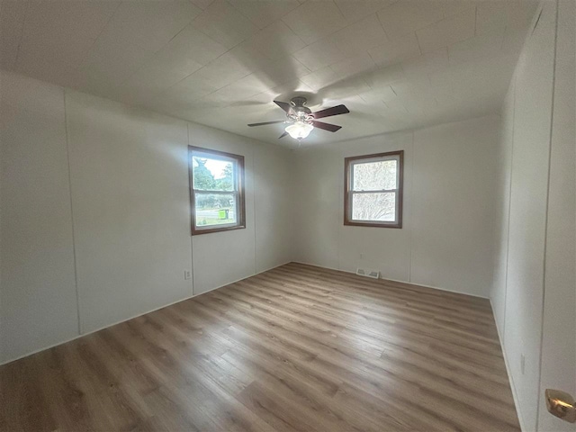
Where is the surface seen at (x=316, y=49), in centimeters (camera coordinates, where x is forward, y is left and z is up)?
(169, -21, 123)

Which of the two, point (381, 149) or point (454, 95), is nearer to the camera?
point (454, 95)

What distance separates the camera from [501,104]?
268cm

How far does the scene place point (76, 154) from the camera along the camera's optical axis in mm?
2334

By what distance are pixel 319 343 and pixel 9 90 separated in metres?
3.59

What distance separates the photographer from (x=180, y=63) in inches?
73.2

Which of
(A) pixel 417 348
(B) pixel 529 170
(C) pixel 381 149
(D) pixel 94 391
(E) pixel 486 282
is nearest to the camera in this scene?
(B) pixel 529 170

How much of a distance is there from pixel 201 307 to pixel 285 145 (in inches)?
130

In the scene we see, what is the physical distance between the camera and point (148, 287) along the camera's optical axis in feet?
9.55

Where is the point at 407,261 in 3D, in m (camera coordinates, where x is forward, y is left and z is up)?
(3.79, -1.98, -0.75)

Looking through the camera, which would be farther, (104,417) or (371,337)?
(371,337)

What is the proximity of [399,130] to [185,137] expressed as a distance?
10.8ft

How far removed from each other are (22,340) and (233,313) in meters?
1.90

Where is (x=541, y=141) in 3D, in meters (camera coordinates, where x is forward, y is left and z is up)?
(1.17, -1.30, 0.38)

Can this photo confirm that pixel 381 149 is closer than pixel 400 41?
No

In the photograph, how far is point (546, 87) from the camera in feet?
3.67

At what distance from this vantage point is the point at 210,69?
194cm

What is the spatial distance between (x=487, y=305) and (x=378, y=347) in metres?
1.92

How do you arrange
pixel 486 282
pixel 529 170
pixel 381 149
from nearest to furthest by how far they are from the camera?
1. pixel 529 170
2. pixel 486 282
3. pixel 381 149

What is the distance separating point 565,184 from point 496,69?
1743mm

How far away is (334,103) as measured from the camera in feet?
8.51

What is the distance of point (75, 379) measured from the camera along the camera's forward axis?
5.95ft

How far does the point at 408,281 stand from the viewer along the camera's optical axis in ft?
12.4
